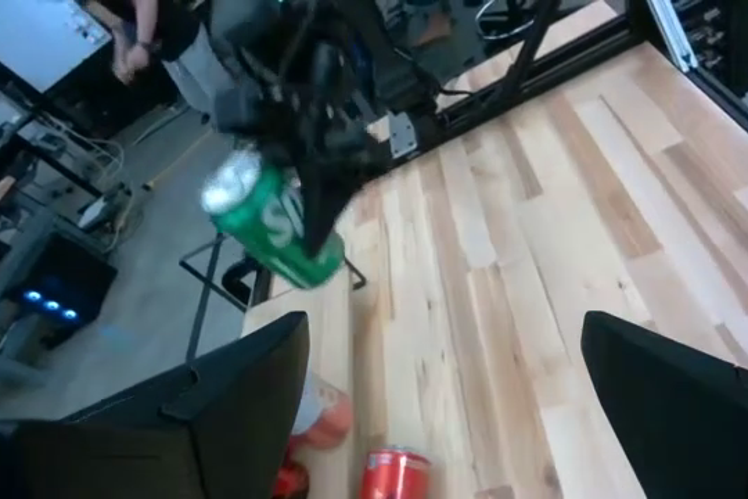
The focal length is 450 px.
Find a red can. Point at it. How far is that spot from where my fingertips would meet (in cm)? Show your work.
Where the fingertips would meet: pixel (446, 331), depth ≈ 11.0 cm
Red can: pixel (395, 476), depth ≈ 41.9 cm
Ahead = object depth - fingertip depth = 41.9 - 11.0 = 30.9 cm
Right of the fingertips ≈ -1.9 cm
Down from the fingertips ≈ 19.0 cm
Straight-line distance = √(ahead² + right² + down²) = √(30.9² + (-1.9)² + 19.0²) = 36.3 cm
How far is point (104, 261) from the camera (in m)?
3.362
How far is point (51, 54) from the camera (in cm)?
347.5
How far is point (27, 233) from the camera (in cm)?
304.8
